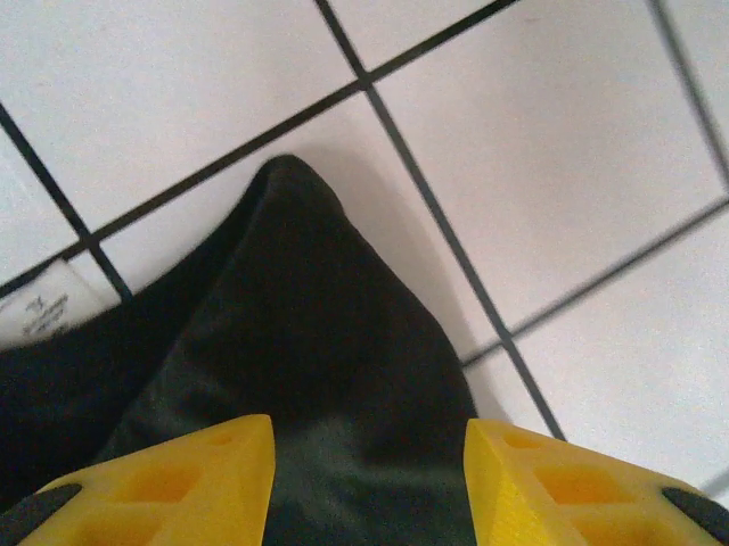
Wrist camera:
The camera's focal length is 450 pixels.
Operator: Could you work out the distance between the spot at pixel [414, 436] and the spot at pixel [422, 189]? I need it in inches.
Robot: Approx. 3.2 in
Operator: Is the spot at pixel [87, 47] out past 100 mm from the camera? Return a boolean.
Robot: True
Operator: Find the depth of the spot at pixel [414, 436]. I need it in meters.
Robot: Approx. 0.147 m
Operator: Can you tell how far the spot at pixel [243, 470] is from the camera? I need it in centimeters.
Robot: Approx. 7.3 cm
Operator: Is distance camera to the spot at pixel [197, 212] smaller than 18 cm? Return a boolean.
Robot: True
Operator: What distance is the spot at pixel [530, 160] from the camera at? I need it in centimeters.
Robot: Approx. 15.3 cm
